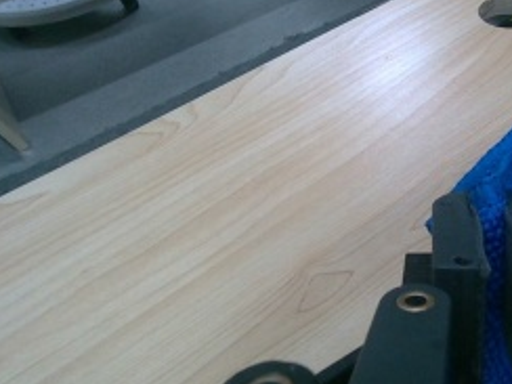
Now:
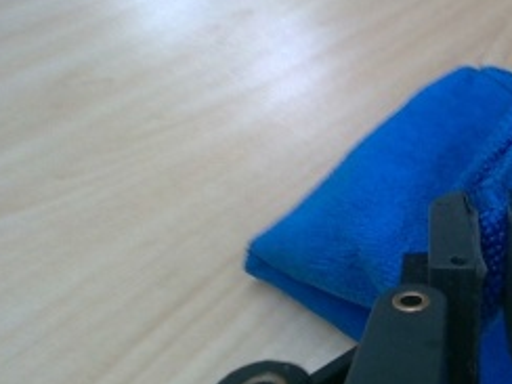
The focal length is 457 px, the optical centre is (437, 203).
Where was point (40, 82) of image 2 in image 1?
[279, 270]
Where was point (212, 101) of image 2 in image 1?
hidden
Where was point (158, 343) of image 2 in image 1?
out of view
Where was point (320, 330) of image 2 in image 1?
out of view
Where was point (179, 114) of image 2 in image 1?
hidden
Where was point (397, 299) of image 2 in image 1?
on the gripper
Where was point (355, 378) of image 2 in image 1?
on the gripper
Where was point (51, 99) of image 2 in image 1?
[293, 299]
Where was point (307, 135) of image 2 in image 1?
out of view
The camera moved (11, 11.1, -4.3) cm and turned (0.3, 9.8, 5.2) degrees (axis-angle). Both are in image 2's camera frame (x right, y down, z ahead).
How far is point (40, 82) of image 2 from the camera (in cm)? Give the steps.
Match in image 1: (279, 270)
Lens distortion: small
With the camera's turn undone = (279, 270) rotated by (-0.3, -9.8, -5.2) degrees = (193, 297)
Disparity in y = 297 - 82 = 215 px
Pixels from centre = 297 - 203 = 94 px
Depth = (focal length * move down - pixels from centre * move ahead) / disparity = (457 * 11.1 - 94 * (-4.3)) / 215 = (5072.7 - (-404.2)) / 215 = 5476.9 / 215 = 25.5 cm
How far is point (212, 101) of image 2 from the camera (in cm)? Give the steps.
Match in image 1: hidden, so can't triangulate
Estimated depth: about 25.0 cm
